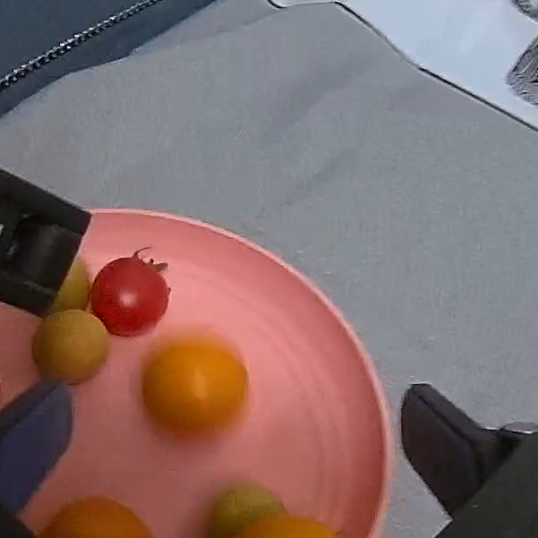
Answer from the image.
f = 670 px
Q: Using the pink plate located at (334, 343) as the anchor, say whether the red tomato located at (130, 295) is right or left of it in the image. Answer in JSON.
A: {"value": "left"}
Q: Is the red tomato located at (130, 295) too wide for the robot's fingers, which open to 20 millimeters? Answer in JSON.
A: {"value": true}
